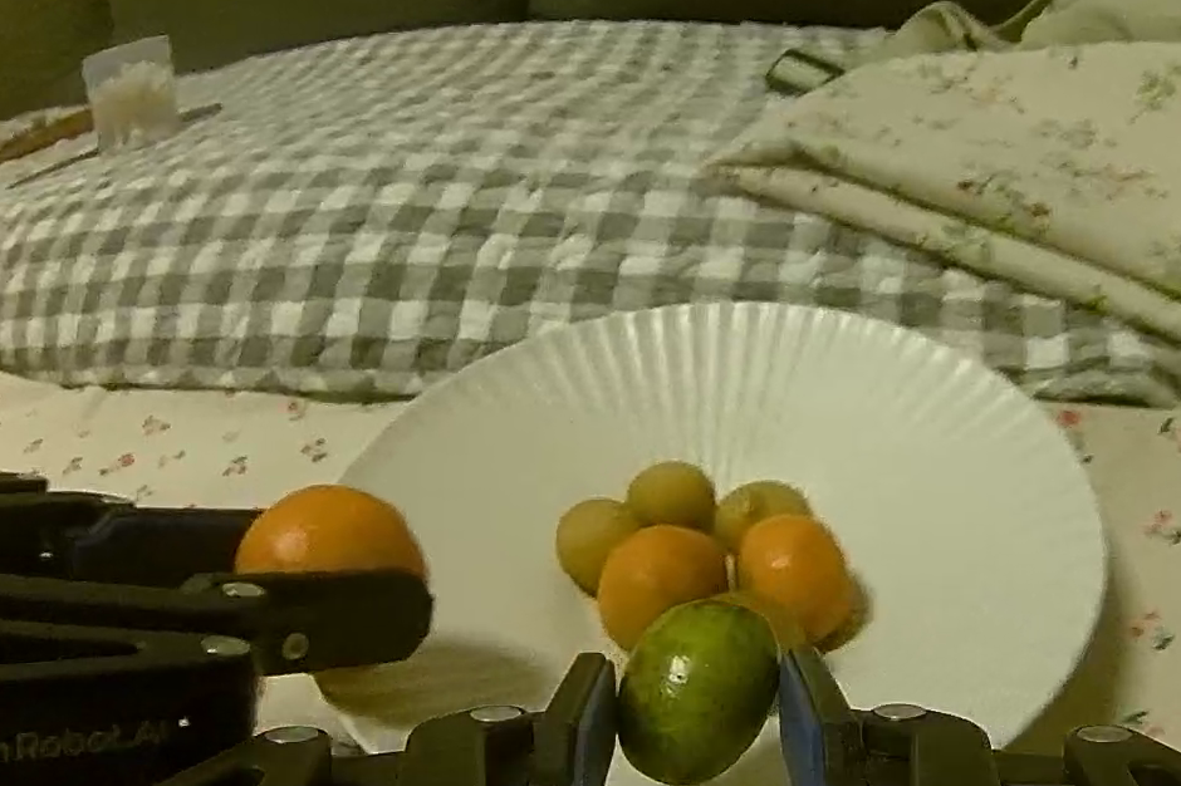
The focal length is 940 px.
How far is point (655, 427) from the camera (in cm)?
30.8
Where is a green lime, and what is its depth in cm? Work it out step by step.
Location: (696, 689)
Edge pixels: (693, 785), (702, 599)
Apparent size = √((702 - 693)² + (785 - 599)²) = 186 px
Physical size ≈ 2.9 cm
Depth = focal length · physical size / apparent size = 940 · 2.9 / 186 = 14.7 cm
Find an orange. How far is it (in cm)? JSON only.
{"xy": [328, 532], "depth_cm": 17.9}
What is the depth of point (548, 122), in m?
0.472
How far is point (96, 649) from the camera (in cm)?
10.5
